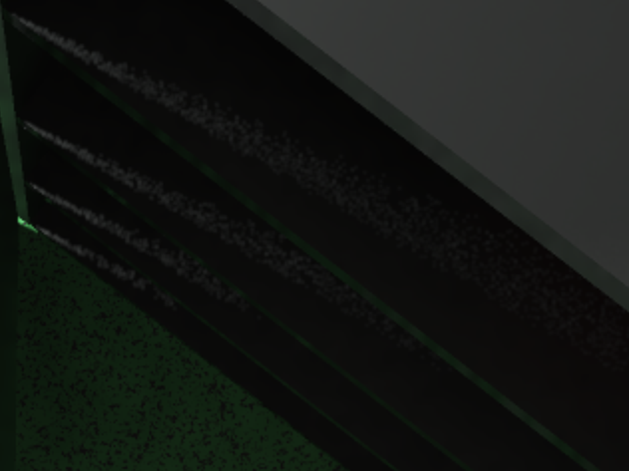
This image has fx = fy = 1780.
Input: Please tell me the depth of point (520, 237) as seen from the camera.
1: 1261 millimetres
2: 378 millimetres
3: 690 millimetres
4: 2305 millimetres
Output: 2
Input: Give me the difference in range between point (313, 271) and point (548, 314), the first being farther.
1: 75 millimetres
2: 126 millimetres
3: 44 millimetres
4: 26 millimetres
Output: 2
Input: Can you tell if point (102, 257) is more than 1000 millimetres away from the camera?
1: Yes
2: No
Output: 2
